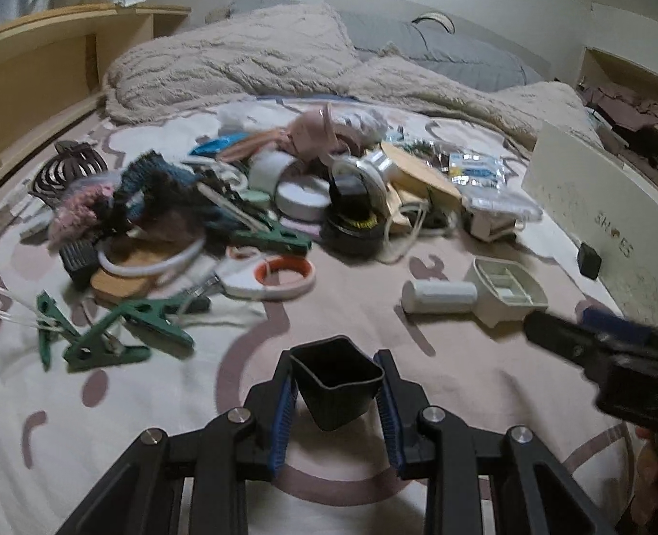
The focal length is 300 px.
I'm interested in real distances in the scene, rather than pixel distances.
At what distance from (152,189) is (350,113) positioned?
0.20m

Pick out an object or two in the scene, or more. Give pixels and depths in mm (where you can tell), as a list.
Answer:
- black jar (353, 224): 199 mm
- small black plastic cup (335, 388)
- rumpled blanket (240, 60): 488 mm
- orange-and-white tape roll (284, 277): 180 mm

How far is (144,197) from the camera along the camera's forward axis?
0.505ft

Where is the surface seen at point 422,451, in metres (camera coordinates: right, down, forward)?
(0.025, 0.049, 0.066)

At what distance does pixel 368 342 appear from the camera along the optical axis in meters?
0.15

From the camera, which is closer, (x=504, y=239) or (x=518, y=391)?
(x=518, y=391)

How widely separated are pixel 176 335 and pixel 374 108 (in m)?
0.49

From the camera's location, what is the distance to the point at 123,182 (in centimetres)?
15.1

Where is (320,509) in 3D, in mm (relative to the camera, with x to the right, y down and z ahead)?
(-4, 90, 84)

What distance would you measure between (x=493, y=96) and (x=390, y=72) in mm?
261

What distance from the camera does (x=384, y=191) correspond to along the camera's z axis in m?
0.21

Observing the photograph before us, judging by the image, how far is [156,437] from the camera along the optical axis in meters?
0.06

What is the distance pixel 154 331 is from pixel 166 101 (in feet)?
1.49

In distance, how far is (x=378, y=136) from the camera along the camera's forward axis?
0.27 metres

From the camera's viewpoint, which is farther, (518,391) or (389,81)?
(389,81)

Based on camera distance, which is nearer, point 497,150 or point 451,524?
point 451,524

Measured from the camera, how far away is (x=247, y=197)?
20.7 cm

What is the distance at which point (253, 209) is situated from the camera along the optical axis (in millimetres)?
195
